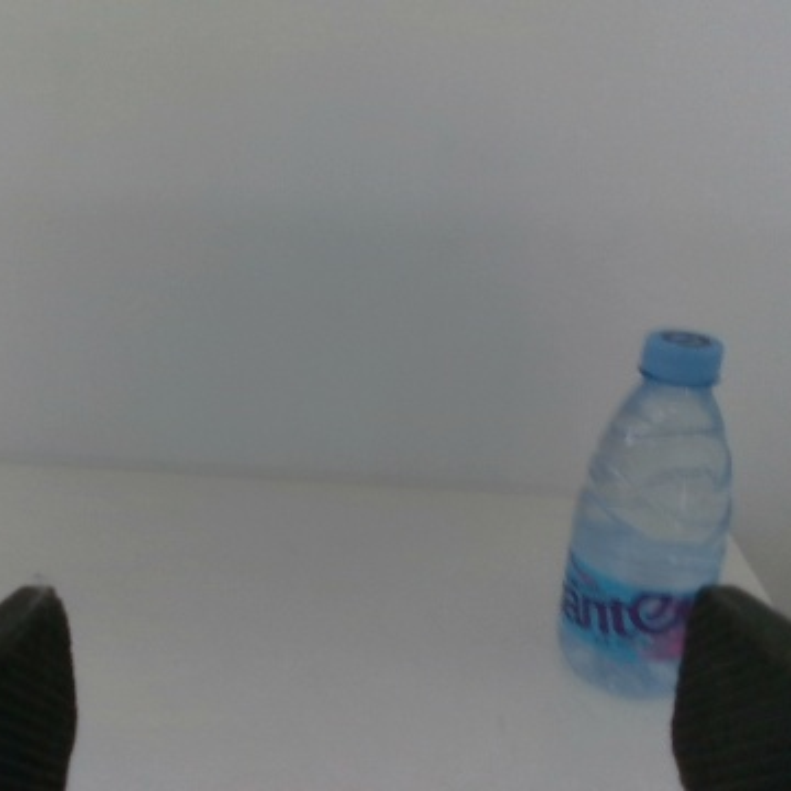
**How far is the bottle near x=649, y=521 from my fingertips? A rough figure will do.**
13 in

